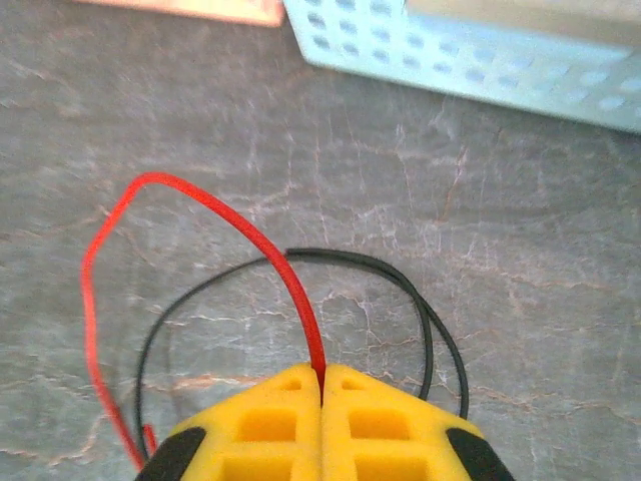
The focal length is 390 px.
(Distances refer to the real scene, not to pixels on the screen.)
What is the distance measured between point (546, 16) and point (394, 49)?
6.8 centimetres

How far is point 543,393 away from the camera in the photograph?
0.171m

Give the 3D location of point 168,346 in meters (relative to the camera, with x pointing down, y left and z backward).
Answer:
(0.054, 0.078, -0.195)

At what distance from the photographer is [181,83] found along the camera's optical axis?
22.2 centimetres

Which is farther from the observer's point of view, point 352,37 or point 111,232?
point 111,232

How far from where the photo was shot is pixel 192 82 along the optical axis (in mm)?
221

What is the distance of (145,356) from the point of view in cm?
19.5

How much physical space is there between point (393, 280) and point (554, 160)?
0.322 feet

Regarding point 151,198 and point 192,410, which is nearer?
point 192,410

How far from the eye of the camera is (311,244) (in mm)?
196

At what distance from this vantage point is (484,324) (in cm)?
17.9

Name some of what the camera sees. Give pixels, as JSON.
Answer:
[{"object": "black cable", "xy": [341, 256]}, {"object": "red cable", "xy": [256, 238]}]

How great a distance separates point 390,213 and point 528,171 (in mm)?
70

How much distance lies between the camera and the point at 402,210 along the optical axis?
0.194 meters

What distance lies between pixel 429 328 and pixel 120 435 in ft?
0.517

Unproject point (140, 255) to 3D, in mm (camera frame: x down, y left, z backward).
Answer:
(9, 97, -206)

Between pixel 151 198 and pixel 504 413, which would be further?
pixel 151 198

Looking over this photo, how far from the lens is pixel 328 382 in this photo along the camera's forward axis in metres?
0.080
